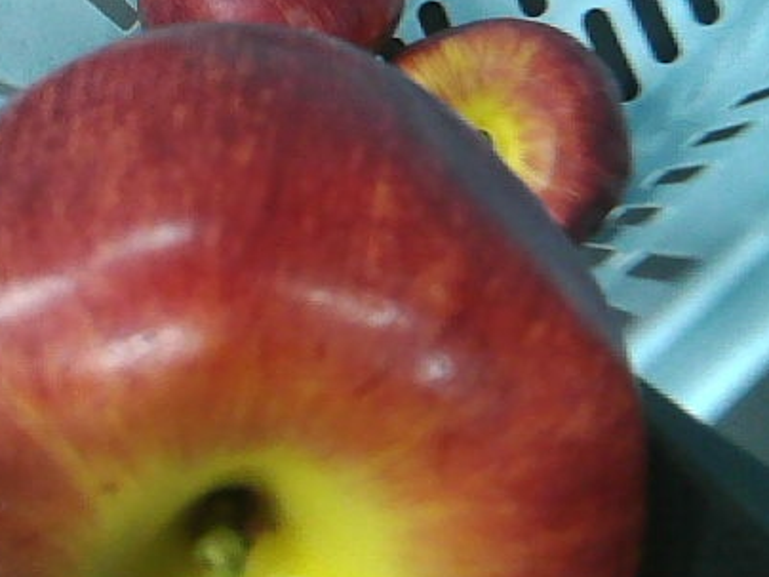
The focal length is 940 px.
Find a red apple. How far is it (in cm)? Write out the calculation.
Location: (518, 77)
Endpoints: (463, 26), (624, 186)
Size in pixels = sqrt((624 - 463)^2 + (186 - 26)^2) = 227 px
Real size ≈ 6.4 cm
Depth = focal length * real size / size in pixels = 940 * 6.4 / 227 = 26.5 cm
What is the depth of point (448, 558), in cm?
7.9
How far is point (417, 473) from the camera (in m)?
0.08
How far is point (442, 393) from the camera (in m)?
0.07
